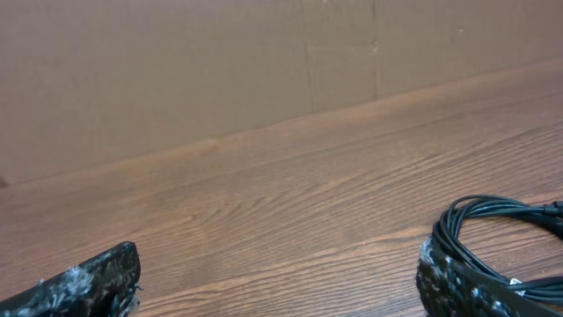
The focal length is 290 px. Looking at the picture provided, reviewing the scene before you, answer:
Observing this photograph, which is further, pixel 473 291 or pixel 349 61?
pixel 349 61

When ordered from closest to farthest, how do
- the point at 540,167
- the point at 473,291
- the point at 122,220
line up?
the point at 473,291 < the point at 540,167 < the point at 122,220

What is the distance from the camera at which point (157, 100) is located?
1.871ft

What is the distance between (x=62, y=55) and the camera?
505mm

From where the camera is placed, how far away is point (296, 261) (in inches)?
11.96

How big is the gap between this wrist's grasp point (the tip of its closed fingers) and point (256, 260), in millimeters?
235

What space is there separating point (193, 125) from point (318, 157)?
0.29m

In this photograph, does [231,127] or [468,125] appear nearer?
[468,125]

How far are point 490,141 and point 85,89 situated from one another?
704 mm

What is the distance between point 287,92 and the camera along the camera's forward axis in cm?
60.9

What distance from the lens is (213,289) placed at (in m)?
0.29

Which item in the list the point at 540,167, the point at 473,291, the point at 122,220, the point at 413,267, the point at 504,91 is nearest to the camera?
the point at 473,291

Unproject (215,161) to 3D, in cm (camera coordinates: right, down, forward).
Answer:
(-12.2, 0.5, 52.7)

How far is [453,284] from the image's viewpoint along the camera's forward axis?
0.250ft

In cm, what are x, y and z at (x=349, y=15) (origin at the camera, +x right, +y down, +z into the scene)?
(13.2, -28.2, 55.8)

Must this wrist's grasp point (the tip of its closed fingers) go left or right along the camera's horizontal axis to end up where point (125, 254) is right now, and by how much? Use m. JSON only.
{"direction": "left", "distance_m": 0.047}

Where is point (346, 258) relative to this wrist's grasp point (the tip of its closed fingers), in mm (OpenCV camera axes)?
(67, 69, 201)

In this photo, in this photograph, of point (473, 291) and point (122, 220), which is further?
point (122, 220)

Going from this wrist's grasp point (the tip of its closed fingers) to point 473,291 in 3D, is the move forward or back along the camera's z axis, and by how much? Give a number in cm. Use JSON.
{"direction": "back", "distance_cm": 2.7}

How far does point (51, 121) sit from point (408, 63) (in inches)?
29.36

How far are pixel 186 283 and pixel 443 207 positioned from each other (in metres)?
0.30

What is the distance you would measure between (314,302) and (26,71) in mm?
617

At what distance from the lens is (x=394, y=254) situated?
0.948 ft

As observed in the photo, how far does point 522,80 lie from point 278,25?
0.52 meters

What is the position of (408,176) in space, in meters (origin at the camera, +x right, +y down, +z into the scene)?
(0.173, 0.024, 0.390)

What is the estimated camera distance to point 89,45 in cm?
50.5

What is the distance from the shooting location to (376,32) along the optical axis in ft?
1.91
